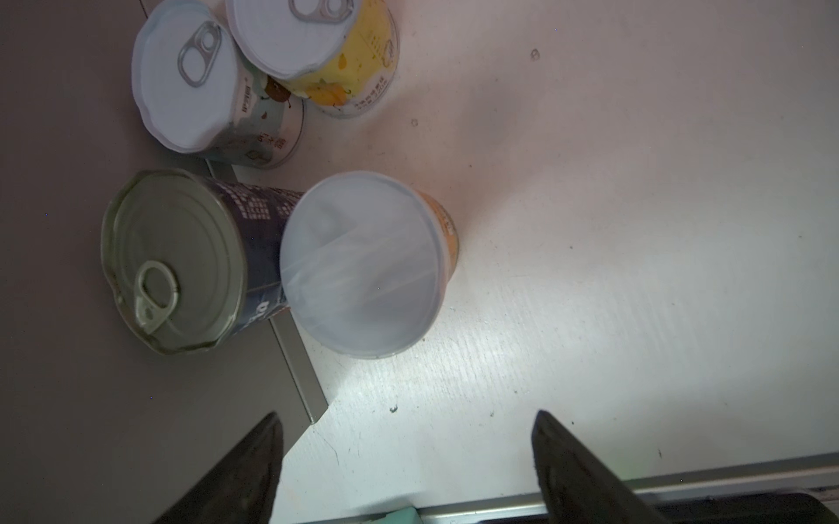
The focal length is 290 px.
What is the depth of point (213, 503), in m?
0.06
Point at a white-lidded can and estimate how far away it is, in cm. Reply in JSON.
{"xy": [216, 112], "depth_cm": 16.1}
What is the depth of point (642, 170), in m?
0.17
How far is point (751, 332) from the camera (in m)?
0.16
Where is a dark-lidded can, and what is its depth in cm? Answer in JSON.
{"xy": [190, 230], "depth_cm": 11.9}
